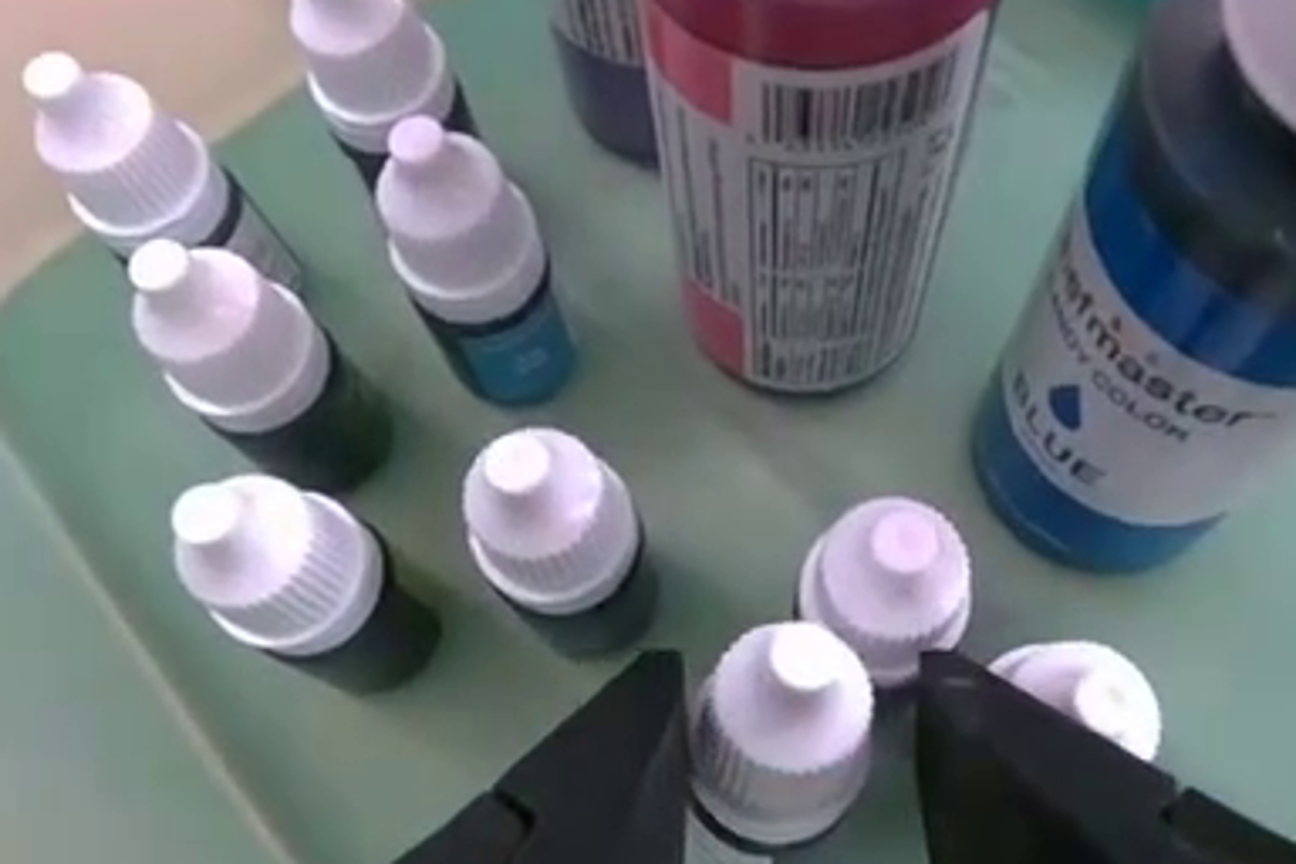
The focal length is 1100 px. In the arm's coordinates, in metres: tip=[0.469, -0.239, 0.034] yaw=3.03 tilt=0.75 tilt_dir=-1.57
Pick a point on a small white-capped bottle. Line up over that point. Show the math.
Small white-capped bottle: pixel (777, 717)
Going straight down, the gripper lands at: (813, 695)
Gap right in the picture ~ -0.003 m
Gap up in the picture ~ -0.005 m
Picture right, in the arm's axes = (cos(yaw), sin(yaw)) = (cos(3.03), sin(3.03)) = (-0.994, 0.111)
Picture up, in the arm's axes = (-sin(yaw), cos(yaw)) = (-0.111, -0.994)
Move = gap right * picture right + gap up * picture up = -0.003 * (-0.994, 0.111) + (-0.005) * (-0.111, -0.994) = (0.004, 0.005) m
Target = tip + move = (0.469, -0.239) + (0.004, 0.005) = (0.473, -0.234) m
Length of the move = sqrt(0.004**2 + 0.005**2) = 0.006 m
Lined up already (within 0.02 m)? 0.006 < 0.02, so yes
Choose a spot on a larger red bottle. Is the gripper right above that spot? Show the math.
Larger red bottle: pixel (811, 99)
Going straight down, the gripper lands at: (813, 695)
Gap right in the picture ~ 0.002 m
Gap up in the picture ~ 0.048 m
Picture right, in the arm's axes = (cos(yaw), sin(yaw)) = (cos(3.03), sin(3.03)) = (-0.994, 0.111)
Picture up, in the arm's axes = (-sin(yaw), cos(yaw)) = (-0.111, -0.994)
Move = gap right * picture right + gap up * picture up = 0.002 * (-0.994, 0.111) + 0.048 * (-0.111, -0.994) = (-0.007, -0.047) m
Target = tip + move = (0.469, -0.239) + (-0.007, -0.047) = (0.462, -0.286) m
Length of the move = sqrt((-0.007)**2 + (-0.047)**2) = 0.048 m
Lined up (within 0.02 m)? 0.048 >= 0.02, so no
